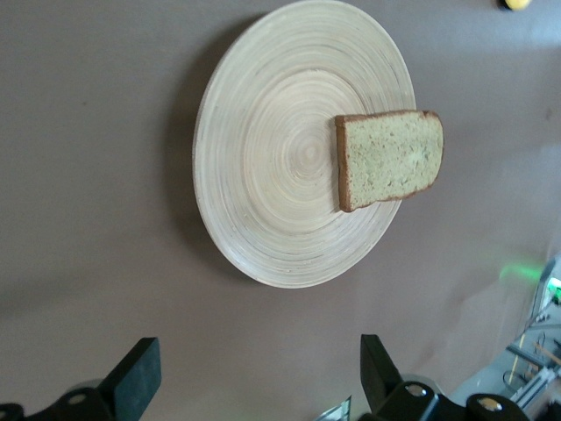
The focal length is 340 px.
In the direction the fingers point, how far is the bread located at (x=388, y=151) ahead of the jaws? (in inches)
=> Approx. 10.2 in.
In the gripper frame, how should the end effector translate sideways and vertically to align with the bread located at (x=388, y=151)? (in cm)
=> Move 13.8 cm to the right and 11.6 cm up.
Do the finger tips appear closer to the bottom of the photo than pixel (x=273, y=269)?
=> Yes.
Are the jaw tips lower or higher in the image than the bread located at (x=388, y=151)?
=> In the image, the jaw tips appear lower than the bread located at (x=388, y=151).
